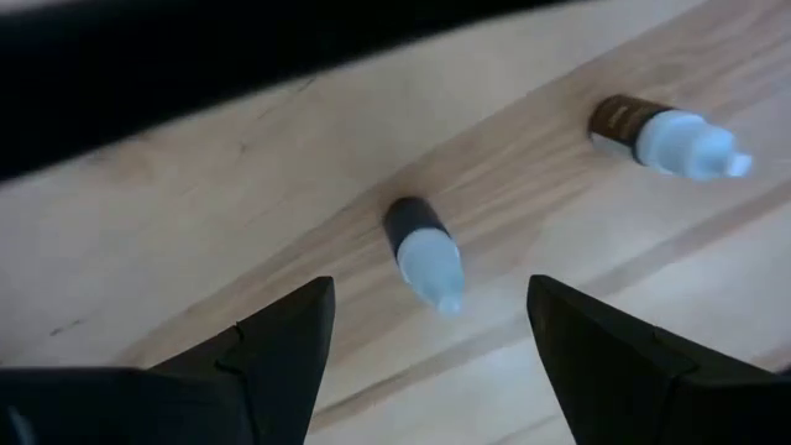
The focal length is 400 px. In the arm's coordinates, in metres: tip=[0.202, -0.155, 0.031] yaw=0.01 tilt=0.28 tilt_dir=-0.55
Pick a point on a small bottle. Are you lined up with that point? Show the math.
Small bottle: pixel (655, 134)
Spot straight below the gripper: (431, 289)
Gap right in the picture ≈ 0.070 m
Gap up in the picture ≈ 0.037 m
Picture right, in the arm's axes = (cos(yaw), sin(yaw)) = (cos(0.01), sin(0.01)) = (1.000, 0.010)
Picture up, in the arm's axes = (-sin(yaw), cos(yaw)) = (-0.010, 1.000)
Move = gap right · picture right + gap up · picture up = 0.070 · (1.000, 0.010) + 0.037 · (-0.010, 1.000) = (0.070, 0.038) m
Goal = tip + move = (0.202, -0.155) + (0.070, 0.038) = (0.272, -0.117) m
Distance to move = √(0.070² + 0.038²) = 0.080 m
Lined up (within 0.02 m)? 0.080 ≥ 0.02, so no
